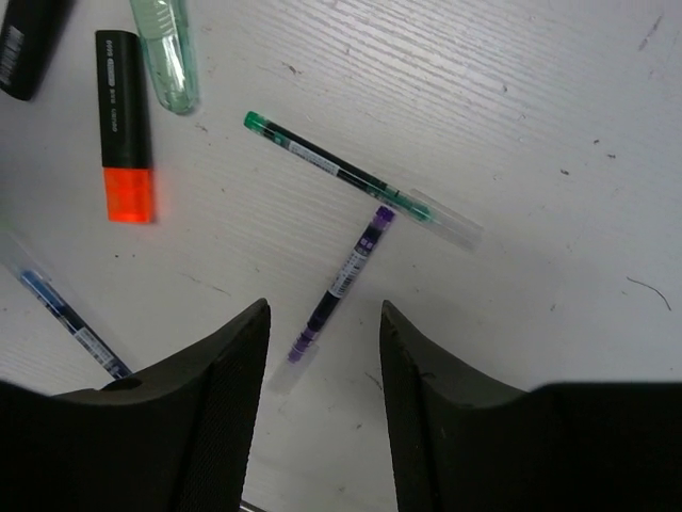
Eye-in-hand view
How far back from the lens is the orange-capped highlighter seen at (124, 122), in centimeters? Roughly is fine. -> 23 cm
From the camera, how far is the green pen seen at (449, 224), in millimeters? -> 227 mm
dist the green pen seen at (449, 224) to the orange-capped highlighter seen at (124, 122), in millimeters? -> 190 mm
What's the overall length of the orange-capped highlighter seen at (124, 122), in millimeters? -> 104 mm
